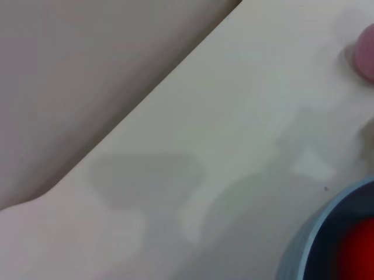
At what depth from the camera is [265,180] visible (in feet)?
1.097

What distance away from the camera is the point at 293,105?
363 mm

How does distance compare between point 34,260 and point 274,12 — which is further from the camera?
point 274,12

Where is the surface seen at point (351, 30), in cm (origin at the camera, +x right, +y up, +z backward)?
(18.5, 12.2, -39.5)

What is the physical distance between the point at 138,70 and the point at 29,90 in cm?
13.1

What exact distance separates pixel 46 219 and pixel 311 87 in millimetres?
293

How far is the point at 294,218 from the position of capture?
318mm

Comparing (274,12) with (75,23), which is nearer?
(75,23)

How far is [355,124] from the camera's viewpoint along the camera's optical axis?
1.147ft

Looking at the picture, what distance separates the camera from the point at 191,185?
13.30 inches

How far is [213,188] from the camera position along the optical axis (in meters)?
0.335

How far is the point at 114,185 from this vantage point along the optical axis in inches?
13.57

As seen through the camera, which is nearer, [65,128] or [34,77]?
[34,77]

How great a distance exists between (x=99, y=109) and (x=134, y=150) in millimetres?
62

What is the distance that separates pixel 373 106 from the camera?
0.356 metres

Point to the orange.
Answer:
(356,251)

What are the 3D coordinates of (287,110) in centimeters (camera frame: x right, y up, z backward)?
(10.6, 3.2, -36.2)

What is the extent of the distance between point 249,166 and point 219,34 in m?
0.163
